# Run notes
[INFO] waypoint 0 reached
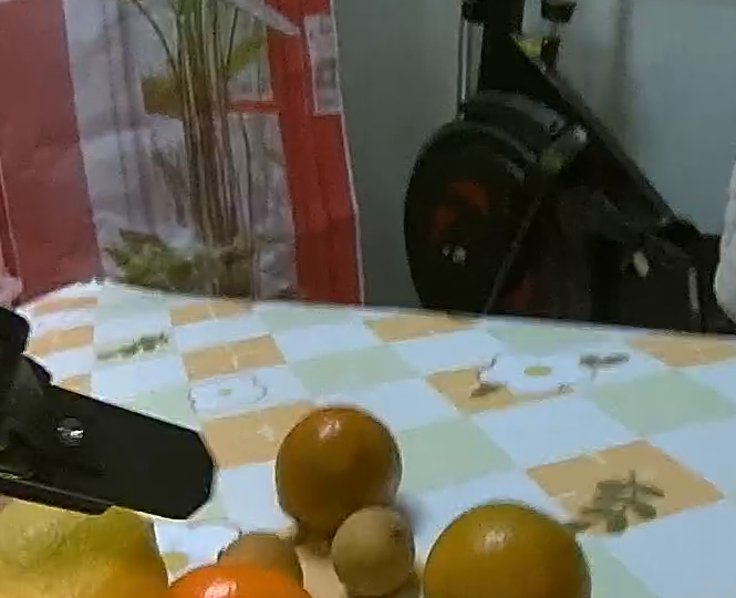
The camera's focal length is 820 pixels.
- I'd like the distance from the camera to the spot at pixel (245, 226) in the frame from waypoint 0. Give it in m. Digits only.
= 1.16
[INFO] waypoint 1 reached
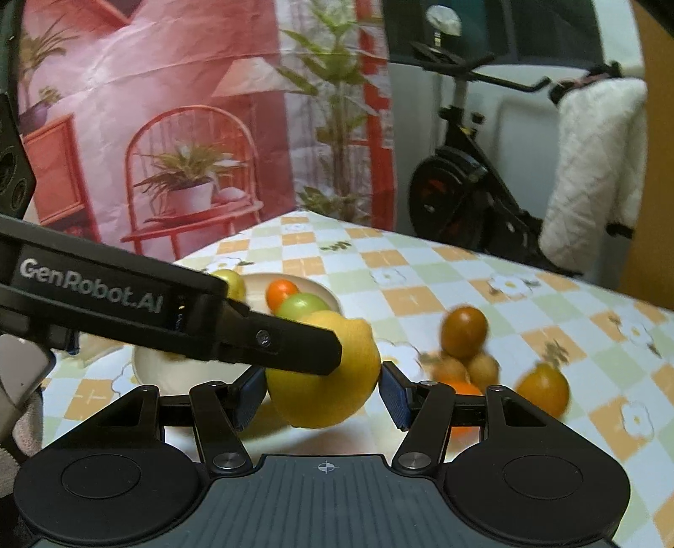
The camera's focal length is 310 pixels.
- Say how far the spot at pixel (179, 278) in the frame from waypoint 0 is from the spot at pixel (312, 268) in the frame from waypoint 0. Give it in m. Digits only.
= 0.20
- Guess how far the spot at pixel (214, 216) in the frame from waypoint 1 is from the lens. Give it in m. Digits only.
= 0.92
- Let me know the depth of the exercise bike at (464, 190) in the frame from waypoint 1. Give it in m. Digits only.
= 1.06
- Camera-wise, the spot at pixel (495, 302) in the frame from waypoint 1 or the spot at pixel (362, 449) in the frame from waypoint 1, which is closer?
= spot at pixel (362, 449) in the frame from waypoint 1
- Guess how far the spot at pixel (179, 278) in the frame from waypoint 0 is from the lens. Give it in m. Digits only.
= 1.12
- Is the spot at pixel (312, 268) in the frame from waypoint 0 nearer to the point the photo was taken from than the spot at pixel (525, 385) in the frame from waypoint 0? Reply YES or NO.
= NO
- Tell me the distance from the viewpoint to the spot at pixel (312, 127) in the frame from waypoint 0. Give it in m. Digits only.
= 1.19
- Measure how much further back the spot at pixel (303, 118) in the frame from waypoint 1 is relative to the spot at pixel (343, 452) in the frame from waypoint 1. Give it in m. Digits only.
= 0.70
